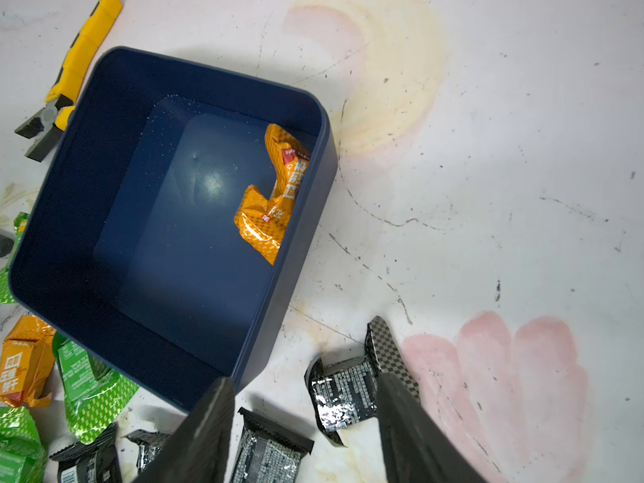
Operator: Give me the depth of pixel (174, 65). Measure in centimeters. Format: JSON
Robot: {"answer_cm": 18.4}
Operator: Is pixel (451, 29) set back farther from the camera than pixel (563, 455)? Format: JSON
Robot: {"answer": true}
Operator: What depth would a depth sensor at the camera report for pixel (423, 400)? Measure in centimeters. Format: JSON
Robot: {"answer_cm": 18.4}
Operator: From the viewpoint of this shot, is pixel (184, 193) under 50 centimetres away? Format: JSON
Robot: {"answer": true}
Operator: the depth at pixel (410, 294)? Measure in centimeters. Format: JSON
Robot: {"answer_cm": 19.3}
Operator: what is distance of pixel (533, 256) to the camera
Measure in centimeters. Format: JSON
Robot: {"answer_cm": 18.6}
